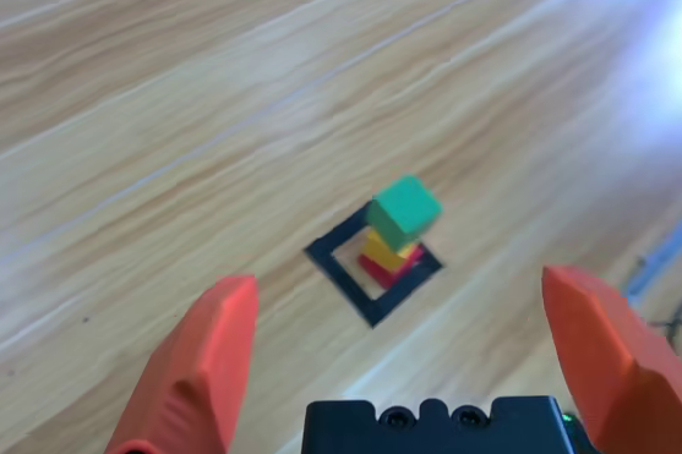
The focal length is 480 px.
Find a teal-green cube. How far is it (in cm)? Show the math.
Position in the image: (403, 212)
Opposite edges: (378, 233), (427, 190)
Apparent span = sqrt((427 - 378)**2 + (233 - 190)**2) = 65 px
Physical span ~ 5.2 cm
Distance from the camera = focal length * physical span / apparent span = 480 * 5.2 / 65 = 38.4 cm
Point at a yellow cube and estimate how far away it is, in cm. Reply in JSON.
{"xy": [376, 251], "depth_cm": 42.7}
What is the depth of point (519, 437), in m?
0.074
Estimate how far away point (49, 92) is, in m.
0.492
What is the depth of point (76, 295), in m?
0.422
